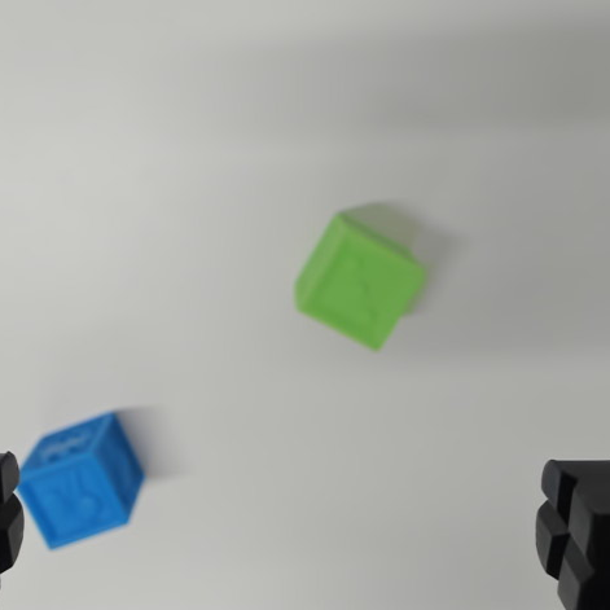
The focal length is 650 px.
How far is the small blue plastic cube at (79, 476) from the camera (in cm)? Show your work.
Actual size ≈ 7.1 cm
Edge pixels: (62, 431), (100, 532)
Size in the image = √((100 − 62)² + (532 − 431)²) = 108 px
Depth = focal length × actual size / size in the image = 650 × 7.1 / 108 = 42.7 cm
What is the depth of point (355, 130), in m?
0.395
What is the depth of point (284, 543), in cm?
47.2
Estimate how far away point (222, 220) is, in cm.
40.8
